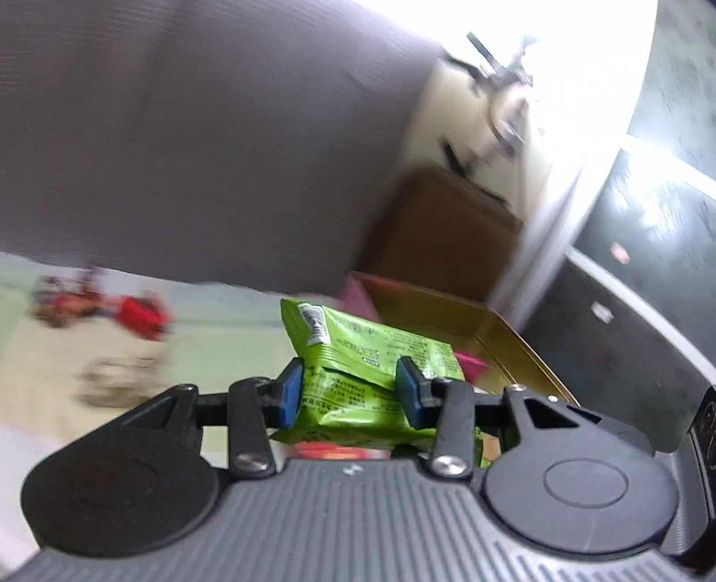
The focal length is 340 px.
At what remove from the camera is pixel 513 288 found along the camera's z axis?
0.71 metres

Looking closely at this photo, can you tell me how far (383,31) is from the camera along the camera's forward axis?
1.162 ft

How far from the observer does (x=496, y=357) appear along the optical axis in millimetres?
569

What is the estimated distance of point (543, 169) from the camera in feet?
2.05

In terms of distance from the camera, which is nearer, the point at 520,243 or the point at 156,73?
the point at 156,73

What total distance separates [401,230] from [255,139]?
0.856ft

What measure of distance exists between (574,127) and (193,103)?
0.76 meters

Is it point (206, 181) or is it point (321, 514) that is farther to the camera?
point (206, 181)

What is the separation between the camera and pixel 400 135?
45.2 centimetres

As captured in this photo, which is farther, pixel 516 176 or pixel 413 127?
pixel 516 176

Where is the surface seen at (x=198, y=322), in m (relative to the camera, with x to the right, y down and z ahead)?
(-0.177, 0.035, 0.344)

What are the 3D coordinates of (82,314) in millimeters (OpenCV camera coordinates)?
(-282, 23, 257)

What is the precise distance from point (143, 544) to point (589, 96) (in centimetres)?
92.3

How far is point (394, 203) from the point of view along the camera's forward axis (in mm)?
499

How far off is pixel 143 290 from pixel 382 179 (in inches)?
14.29

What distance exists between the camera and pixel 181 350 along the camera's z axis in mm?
298

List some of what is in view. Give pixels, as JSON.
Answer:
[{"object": "green snack packet", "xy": [358, 357]}, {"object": "pale bedspread", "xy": [52, 357]}]

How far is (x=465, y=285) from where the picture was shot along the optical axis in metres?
0.67
